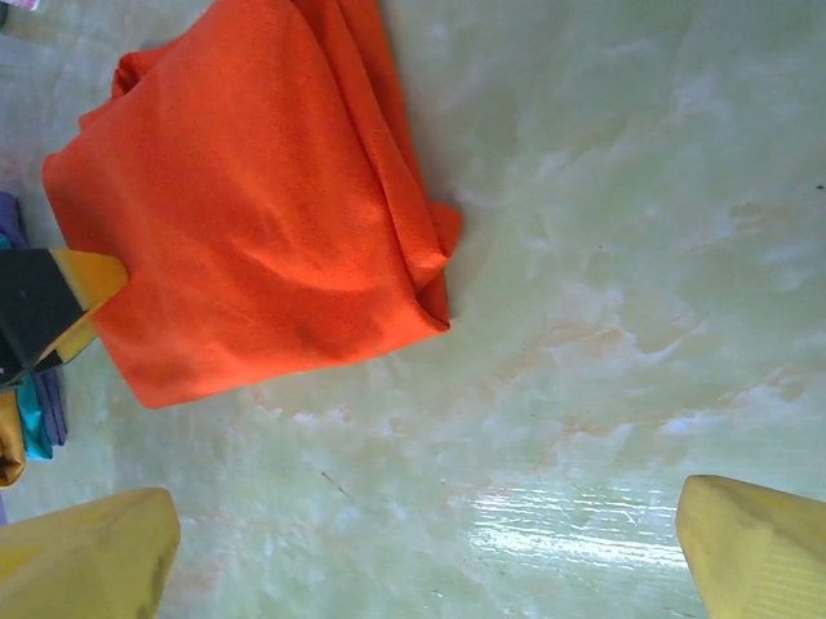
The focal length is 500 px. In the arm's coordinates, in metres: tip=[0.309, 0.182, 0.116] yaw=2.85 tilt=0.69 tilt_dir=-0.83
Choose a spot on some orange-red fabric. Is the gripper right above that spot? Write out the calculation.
Orange-red fabric: at (245, 170)
Going straight down, the gripper lands at: (593, 386)
Error right in the image ~ -0.137 m
Error up in the image ~ 0.086 m
Image right, in the arm's axes = (cos(yaw), sin(yaw)) = (cos(2.85), sin(2.85)) = (-0.958, 0.287)
Image up, in the arm's axes = (-sin(yaw), cos(yaw)) = (-0.287, -0.958)
Move = error right * image right + error up * image up = -0.137 * (-0.958, 0.287) + 0.086 * (-0.287, -0.958) = (0.107, -0.122) m
Target = tip + move = (0.309, 0.182) + (0.107, -0.122) = (0.416, 0.060) m
Length of the move = sqrt(0.107**2 + (-0.122)**2) = 0.162 m
Lined up (within 0.02 m)? 0.162 >= 0.02, so no
